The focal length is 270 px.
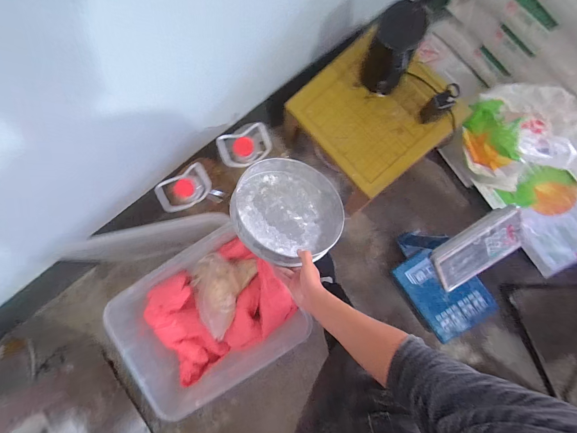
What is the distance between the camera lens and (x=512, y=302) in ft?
4.141

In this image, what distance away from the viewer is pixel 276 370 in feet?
4.799

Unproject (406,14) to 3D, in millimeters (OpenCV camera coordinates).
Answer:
(319, -547, 727)

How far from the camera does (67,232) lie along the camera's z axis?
120.0 cm

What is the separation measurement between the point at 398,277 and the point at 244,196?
915 mm

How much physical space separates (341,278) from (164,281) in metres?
0.848

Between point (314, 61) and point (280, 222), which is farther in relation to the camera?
point (314, 61)

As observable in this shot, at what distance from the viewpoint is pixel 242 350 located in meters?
1.161

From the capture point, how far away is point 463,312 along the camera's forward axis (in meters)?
1.236

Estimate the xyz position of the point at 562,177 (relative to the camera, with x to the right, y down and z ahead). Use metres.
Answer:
(1.182, -0.170, 1.158)

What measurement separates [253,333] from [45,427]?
919mm

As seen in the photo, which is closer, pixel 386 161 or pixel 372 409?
pixel 372 409

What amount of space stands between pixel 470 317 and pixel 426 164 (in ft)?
2.443

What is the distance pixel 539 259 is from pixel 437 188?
20.51 inches

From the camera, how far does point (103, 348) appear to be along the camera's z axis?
1.455 m

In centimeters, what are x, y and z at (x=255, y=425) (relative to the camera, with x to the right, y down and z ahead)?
(-18.0, 114.9, 149.2)

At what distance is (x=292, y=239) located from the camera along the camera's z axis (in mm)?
726

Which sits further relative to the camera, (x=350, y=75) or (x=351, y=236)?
(x=351, y=236)

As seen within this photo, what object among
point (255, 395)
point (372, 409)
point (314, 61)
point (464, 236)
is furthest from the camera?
point (255, 395)

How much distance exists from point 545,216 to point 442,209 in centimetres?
40.8

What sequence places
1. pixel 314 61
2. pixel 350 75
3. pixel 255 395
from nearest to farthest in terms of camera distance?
pixel 350 75, pixel 314 61, pixel 255 395

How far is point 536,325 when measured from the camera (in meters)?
1.214

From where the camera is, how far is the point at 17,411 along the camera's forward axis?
108.8 centimetres
